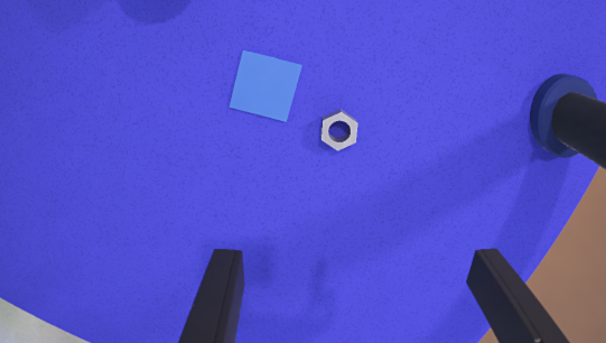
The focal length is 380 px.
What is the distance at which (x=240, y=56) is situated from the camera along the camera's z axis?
0.338 metres

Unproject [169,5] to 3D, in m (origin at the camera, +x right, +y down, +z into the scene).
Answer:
(-0.122, -0.158, 0.319)

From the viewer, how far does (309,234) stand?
1.325 ft

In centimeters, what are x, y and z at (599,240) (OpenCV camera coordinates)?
(134.7, 27.7, 133.9)

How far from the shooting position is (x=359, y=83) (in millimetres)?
347

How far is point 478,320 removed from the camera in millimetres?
451

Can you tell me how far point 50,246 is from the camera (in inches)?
16.35

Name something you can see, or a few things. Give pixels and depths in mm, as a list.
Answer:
- tile [264, 85]: 345 mm
- nut [343, 139]: 356 mm

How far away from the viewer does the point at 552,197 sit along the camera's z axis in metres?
0.386

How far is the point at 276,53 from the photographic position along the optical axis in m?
0.337

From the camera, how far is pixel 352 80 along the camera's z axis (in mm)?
346

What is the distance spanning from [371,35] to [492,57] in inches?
4.87

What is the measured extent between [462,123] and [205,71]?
0.255 metres
